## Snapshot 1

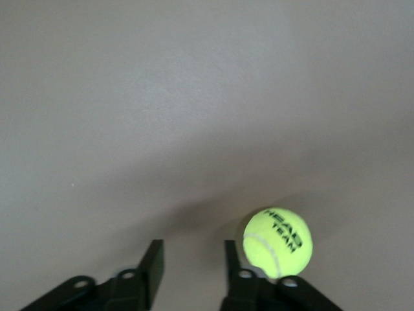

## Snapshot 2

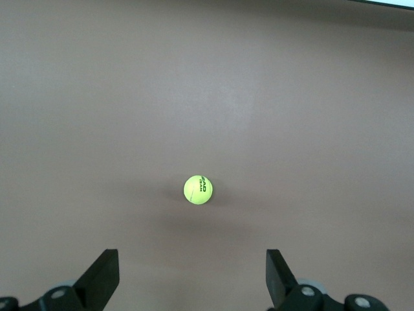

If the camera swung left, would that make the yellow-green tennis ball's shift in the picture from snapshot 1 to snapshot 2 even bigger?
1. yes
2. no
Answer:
2
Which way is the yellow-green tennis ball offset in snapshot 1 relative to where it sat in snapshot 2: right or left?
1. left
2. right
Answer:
2
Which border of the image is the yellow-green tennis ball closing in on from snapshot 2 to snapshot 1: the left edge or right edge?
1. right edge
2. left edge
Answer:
1
